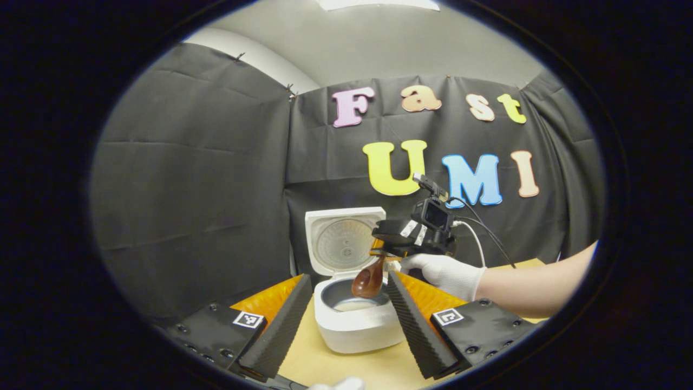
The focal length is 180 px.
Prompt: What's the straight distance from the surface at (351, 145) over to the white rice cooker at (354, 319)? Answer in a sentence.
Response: My estimate is 39.1 inches.

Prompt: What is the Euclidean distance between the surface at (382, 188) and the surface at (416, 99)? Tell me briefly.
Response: Close to 28.7 inches.

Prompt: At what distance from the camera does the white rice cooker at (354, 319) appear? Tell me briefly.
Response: Approximately 11.8 inches.

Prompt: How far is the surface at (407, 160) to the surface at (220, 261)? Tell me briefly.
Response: About 46.1 inches apart.

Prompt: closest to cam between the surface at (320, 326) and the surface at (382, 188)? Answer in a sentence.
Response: That's the surface at (320, 326).

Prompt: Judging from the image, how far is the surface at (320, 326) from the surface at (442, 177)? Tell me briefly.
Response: Straight line: 37.4 inches.

